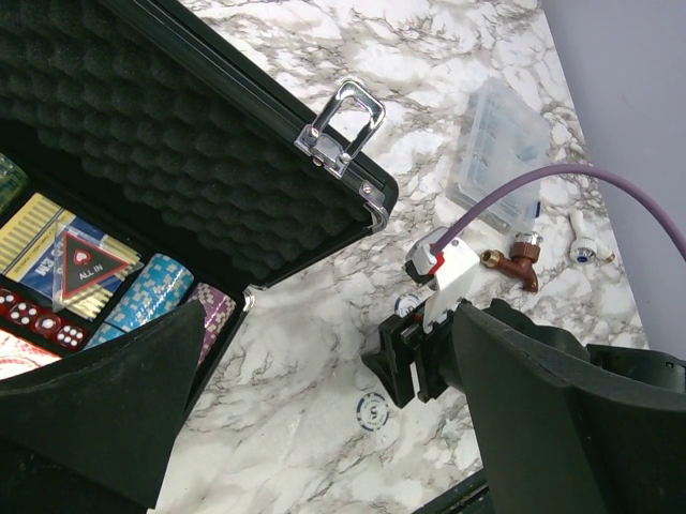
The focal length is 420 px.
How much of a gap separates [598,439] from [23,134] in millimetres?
396

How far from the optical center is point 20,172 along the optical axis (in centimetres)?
31.4

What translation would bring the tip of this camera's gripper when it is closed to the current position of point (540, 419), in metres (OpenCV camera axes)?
(0.046, 0.013, -0.065)

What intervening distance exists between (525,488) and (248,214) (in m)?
0.251

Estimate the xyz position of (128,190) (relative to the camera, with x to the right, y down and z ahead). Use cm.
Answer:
(-17.5, -5.8, 33.5)

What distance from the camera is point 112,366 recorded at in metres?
0.093

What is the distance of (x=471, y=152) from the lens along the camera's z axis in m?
0.560

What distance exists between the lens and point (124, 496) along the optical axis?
98mm

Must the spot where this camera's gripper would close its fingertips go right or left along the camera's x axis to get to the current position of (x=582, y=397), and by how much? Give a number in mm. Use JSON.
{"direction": "right", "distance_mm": 46}

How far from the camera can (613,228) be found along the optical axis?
782 mm

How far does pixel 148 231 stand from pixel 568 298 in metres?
0.617

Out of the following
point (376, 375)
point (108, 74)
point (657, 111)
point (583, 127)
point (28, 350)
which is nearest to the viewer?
point (108, 74)

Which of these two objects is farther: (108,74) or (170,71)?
(108,74)

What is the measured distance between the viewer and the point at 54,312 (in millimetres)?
316

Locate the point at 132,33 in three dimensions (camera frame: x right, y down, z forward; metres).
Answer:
(-0.099, -0.106, 0.192)

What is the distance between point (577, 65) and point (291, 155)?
0.804 m

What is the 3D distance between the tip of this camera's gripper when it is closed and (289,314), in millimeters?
297

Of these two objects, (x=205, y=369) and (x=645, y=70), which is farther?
(x=645, y=70)

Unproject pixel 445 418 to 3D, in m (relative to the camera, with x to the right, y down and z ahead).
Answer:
(0.121, 0.190, 0.509)

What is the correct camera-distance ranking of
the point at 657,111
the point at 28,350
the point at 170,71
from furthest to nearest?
the point at 657,111
the point at 28,350
the point at 170,71

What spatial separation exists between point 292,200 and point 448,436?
38.1cm

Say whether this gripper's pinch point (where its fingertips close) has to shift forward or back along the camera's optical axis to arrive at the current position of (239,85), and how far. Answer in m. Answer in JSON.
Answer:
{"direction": "forward", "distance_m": 0.042}

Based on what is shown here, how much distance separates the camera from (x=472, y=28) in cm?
68.3

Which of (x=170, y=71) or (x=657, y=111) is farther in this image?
(x=657, y=111)

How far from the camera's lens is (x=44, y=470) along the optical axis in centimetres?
7.2

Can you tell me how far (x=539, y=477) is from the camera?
85mm

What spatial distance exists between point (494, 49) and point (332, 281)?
0.517m
